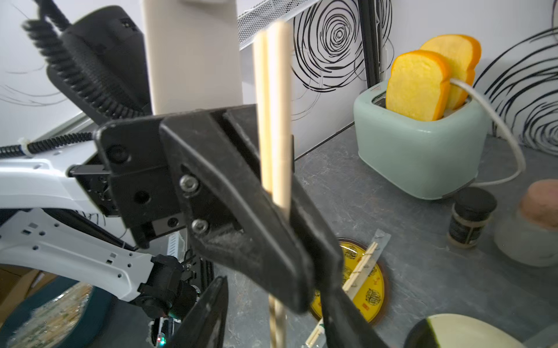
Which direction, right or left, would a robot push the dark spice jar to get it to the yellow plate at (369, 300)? Left
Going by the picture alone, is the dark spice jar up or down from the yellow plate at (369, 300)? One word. Up
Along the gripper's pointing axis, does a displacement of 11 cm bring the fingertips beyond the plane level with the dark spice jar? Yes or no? No
